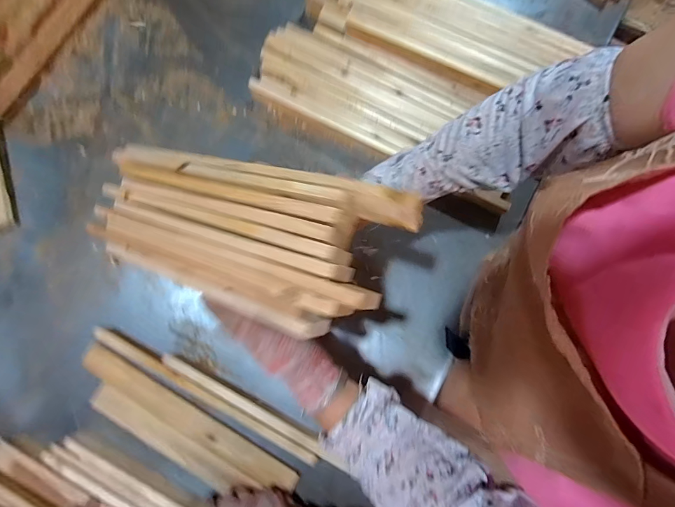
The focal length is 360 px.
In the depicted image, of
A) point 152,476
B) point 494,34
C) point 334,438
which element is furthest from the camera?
point 494,34

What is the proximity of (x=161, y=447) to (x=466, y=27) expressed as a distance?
847mm

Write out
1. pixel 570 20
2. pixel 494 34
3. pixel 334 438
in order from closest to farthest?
pixel 334 438
pixel 494 34
pixel 570 20

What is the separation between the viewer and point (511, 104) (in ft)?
1.137

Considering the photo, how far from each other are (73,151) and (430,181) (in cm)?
65.0

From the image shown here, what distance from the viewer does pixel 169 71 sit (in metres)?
0.679

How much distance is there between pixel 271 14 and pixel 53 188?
0.523 m

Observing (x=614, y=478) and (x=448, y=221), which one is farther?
(x=448, y=221)

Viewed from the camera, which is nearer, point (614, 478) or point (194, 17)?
point (614, 478)

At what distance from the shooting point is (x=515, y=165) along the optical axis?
376 mm

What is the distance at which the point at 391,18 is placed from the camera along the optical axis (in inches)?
24.20

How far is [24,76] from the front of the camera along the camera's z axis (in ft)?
2.156

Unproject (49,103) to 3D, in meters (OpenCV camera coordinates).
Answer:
(-0.534, -0.278, 0.659)

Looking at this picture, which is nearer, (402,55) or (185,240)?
(185,240)

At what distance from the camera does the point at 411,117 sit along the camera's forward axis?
0.625 m

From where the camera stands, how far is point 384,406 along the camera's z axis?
14.41 inches

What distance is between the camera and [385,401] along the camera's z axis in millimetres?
369

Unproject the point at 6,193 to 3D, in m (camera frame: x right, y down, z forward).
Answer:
(-0.578, -0.104, 0.620)

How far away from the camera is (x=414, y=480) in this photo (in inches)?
12.77

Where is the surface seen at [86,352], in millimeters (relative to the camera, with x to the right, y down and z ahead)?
(-404, 159, 571)

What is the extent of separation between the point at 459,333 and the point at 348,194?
0.851 feet

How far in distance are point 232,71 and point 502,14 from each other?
0.497m

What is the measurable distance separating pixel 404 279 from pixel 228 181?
0.334 metres
